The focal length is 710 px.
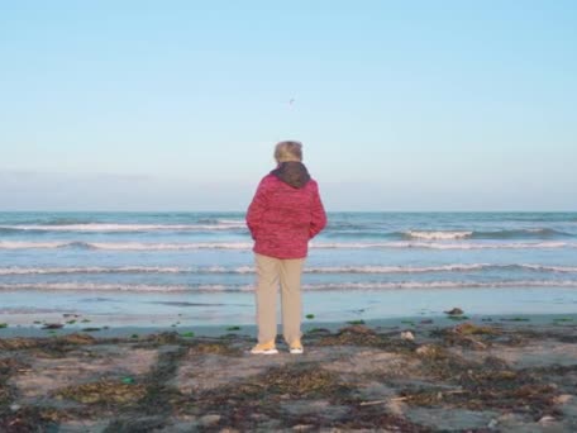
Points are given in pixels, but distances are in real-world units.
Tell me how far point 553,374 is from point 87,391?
347 cm

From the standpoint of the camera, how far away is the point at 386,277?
1602cm

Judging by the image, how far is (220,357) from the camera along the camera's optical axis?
20.3 ft

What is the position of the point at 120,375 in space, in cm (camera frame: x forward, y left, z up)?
(548, 129, -122)

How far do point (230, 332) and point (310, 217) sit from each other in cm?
304

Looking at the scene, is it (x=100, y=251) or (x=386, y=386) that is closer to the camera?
(x=386, y=386)

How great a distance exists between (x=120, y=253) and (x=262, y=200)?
17.5 meters

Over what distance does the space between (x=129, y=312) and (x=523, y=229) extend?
1221 inches

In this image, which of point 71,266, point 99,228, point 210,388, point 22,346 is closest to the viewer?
point 210,388

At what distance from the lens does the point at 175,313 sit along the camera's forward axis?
437 inches

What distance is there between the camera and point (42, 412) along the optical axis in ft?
14.1

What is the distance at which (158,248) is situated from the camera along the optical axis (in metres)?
25.1

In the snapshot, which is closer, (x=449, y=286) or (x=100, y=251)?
(x=449, y=286)

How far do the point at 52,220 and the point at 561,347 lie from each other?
145ft

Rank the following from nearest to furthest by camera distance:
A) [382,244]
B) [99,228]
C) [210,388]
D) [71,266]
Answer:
1. [210,388]
2. [71,266]
3. [382,244]
4. [99,228]

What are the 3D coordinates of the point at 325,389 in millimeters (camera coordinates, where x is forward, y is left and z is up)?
(4988, -260, -1206)

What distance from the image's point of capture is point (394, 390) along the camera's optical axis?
16.3 feet

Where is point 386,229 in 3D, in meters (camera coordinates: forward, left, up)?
(39.54, -5.42, -0.74)

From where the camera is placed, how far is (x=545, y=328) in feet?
28.5

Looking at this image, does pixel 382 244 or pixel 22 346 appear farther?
pixel 382 244

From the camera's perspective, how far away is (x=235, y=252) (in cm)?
2298

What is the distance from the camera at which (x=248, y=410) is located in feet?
14.1

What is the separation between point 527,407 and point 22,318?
818cm
